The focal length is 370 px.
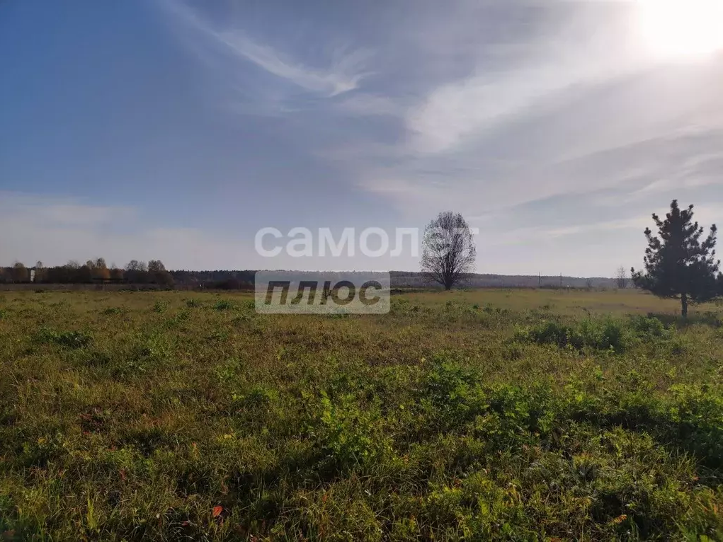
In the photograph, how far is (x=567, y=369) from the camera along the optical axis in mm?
7660

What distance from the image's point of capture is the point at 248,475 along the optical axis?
3.65 m

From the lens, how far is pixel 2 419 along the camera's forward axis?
4.97 meters

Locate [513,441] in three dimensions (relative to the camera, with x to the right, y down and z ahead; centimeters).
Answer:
(172, 193, 418)

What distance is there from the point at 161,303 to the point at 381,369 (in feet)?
50.6

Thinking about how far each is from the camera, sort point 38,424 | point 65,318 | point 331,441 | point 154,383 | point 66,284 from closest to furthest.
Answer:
1. point 331,441
2. point 38,424
3. point 154,383
4. point 65,318
5. point 66,284

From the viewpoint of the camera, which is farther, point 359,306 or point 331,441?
point 359,306

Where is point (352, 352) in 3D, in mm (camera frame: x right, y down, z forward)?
(-219, 1980, 8927)

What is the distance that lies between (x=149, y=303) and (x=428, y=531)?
902 inches

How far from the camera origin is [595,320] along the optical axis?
1397cm

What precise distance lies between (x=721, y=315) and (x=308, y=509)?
989 inches

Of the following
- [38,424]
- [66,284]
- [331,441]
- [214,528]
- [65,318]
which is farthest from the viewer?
[66,284]

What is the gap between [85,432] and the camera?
4.51m

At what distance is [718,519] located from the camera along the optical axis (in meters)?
2.82

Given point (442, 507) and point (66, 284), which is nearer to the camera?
point (442, 507)

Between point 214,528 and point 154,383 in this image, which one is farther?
point 154,383

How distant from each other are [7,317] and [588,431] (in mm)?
18072

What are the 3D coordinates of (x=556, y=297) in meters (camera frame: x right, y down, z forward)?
(18.62, 2.58, 35.35)

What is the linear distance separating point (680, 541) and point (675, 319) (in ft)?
66.1

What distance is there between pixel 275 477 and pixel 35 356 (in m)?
7.33

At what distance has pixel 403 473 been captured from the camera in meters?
3.68

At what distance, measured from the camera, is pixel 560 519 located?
306 cm

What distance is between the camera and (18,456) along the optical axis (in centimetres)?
401
